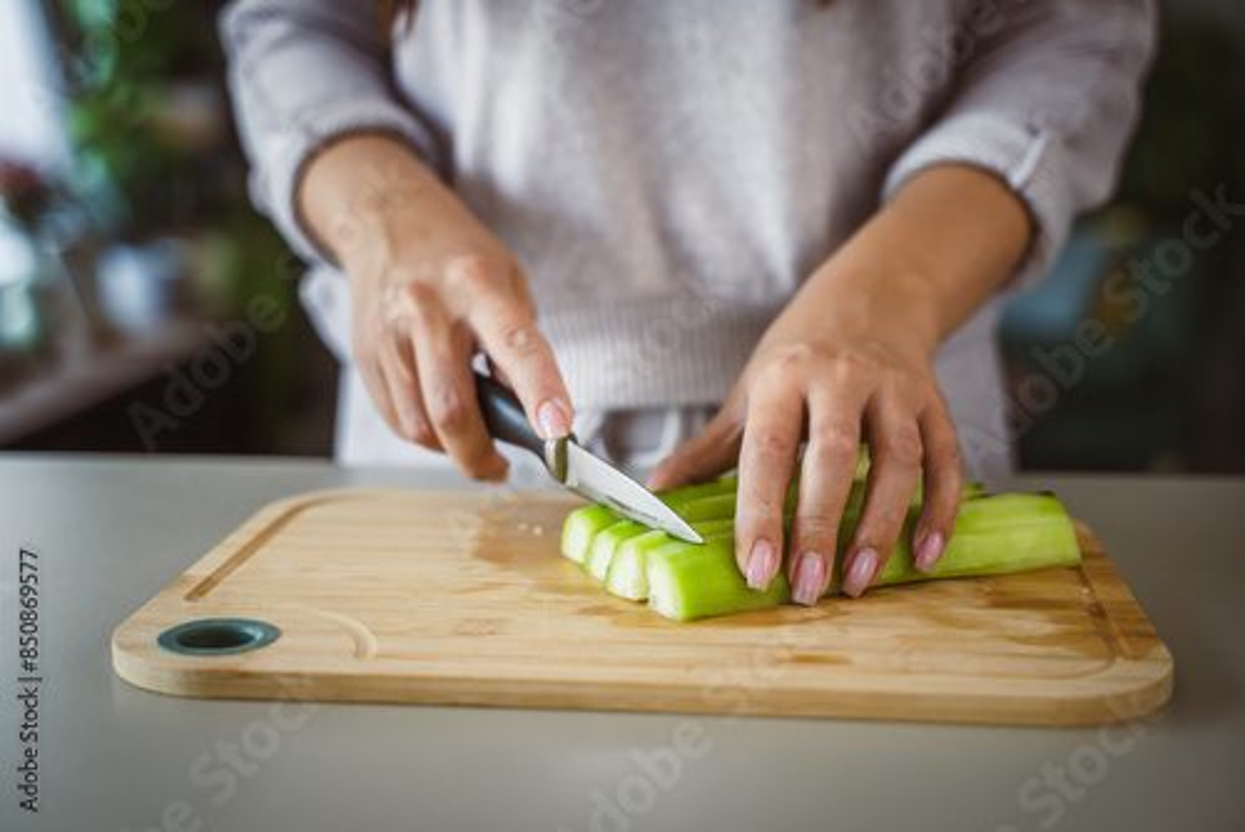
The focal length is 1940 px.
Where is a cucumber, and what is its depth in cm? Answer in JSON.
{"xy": [962, 559], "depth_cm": 68.5}
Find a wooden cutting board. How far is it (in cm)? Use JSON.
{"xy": [606, 648], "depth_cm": 61.8}
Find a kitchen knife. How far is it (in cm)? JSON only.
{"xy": [578, 464], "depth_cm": 70.0}
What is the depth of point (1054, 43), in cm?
83.4
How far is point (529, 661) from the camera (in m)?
0.609
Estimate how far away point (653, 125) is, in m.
0.827
